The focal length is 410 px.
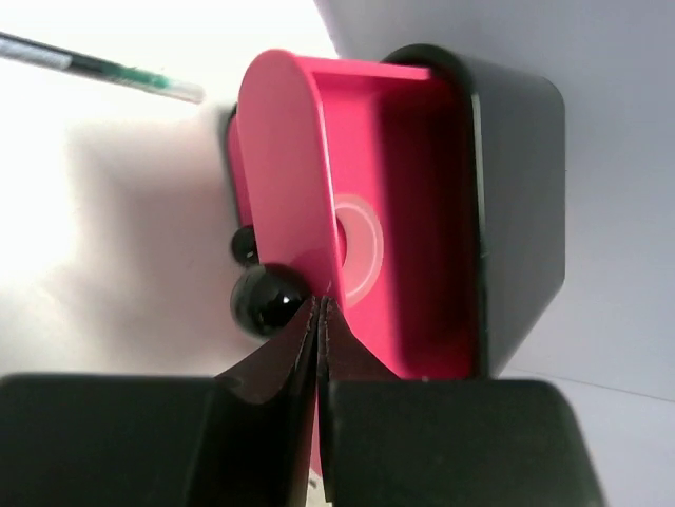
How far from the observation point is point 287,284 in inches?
5.97

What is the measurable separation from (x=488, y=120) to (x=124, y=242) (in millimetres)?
214

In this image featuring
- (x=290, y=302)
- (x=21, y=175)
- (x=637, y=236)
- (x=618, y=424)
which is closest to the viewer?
(x=290, y=302)

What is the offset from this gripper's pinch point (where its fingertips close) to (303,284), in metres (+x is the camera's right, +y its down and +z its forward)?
(-0.007, -0.007, 0.005)

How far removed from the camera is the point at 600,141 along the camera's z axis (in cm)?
34.8

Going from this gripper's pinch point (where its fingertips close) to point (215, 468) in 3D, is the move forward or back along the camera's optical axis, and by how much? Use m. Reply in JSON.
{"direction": "back", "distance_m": 0.114}

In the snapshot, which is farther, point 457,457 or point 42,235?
point 42,235

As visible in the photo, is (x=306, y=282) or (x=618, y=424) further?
(x=618, y=424)

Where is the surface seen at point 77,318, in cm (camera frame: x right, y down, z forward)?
(-14.6, 3.3, 23.0)

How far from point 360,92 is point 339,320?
11.3cm

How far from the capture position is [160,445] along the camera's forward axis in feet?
0.101

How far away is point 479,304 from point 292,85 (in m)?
0.137

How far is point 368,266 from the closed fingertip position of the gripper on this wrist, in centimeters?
5.2

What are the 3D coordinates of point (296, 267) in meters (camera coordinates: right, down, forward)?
(-0.016, 0.003, 0.159)

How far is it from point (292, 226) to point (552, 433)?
0.425 ft

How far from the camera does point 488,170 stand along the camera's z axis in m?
0.198

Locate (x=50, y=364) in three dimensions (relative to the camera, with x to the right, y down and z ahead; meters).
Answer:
(-0.155, 0.057, 0.221)

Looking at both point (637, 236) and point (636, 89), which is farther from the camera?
point (637, 236)

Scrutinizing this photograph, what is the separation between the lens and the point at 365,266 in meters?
0.195

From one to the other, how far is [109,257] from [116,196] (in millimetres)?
36

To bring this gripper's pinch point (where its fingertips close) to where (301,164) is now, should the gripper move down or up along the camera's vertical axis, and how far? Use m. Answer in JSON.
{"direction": "up", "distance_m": 0.049}

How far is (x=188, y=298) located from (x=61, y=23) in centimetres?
17.1

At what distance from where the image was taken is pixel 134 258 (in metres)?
0.253

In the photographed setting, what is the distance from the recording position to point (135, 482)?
29 mm

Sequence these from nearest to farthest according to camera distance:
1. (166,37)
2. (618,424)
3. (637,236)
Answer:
1. (166,37)
2. (637,236)
3. (618,424)

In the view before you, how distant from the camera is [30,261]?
0.211 meters

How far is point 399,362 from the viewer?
0.242 metres
